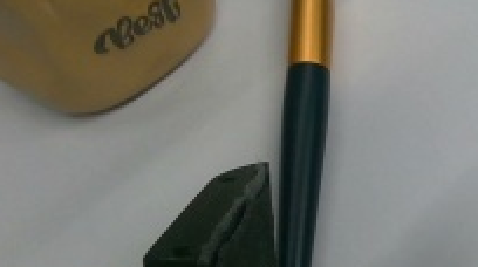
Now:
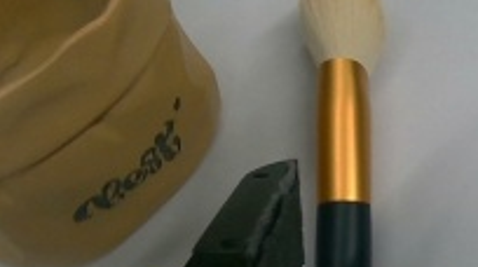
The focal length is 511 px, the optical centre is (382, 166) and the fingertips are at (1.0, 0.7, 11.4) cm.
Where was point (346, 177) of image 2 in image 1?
[312, 47]
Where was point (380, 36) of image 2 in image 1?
out of view
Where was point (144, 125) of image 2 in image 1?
out of view
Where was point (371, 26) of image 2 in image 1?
out of view
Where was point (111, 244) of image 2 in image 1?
[120, 98]
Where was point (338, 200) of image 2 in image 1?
[305, 62]
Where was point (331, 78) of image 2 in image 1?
out of view
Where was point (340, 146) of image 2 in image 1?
[309, 24]
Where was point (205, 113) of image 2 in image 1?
out of view
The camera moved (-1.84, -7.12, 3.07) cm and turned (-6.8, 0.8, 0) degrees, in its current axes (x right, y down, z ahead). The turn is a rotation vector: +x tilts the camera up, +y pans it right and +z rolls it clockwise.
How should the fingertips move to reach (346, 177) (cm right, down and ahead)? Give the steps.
In image 1: (312, 47)
Lens distortion: small
With the camera's turn undone = (312, 47) rotated by (6.8, -0.8, 0) degrees = (302, -19)
Disparity in y = -19 - 177 = -196 px
Pixels from centre = -19 - 166 = -185 px
Depth = (focal length * move down - pixels from centre * move ahead) / disparity = (511 * (-7.12) - (-185) * 3.07) / (-196) = (-3638.32 - (-567.95)) / (-196) = -3070.37 / (-196) = 15.7 cm
Right of the camera = (x - centre x) * depth / focal length = (346 - 382) * 15.7 / 511 = -1.1 cm
Down from the camera = (y - centre y) * depth / focal length = (177 - 166) * 15.7 / 511 = 0.3 cm
From the fingertips = (right, down, depth) - fingertips = (-1.1, 0.3, 15.7) - (1.0, 0.7, 11.4) = (-2.1, -0.4, 4.3) cm
Would the fingertips close on that exact spot? no
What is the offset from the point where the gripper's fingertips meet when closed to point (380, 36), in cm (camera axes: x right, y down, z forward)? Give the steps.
In image 1: out of view, so can't triangulate
Estimated depth ≈ 18.1 cm
Right of the camera = (x - centre x) * depth / focal length = (380 - 382) * 18.1 / 511 = -0.1 cm
Down from the camera = (y - centre y) * depth / focal length = (36 - 166) * 18.1 / 511 = -4.6 cm
From the fingertips = (right, down, depth) - fingertips = (-0.1, -4.6, 18.1) - (1.0, 0.7, 11.4) = (-1.1, -5.3, 6.7) cm
Would the fingertips close on that exact spot? no
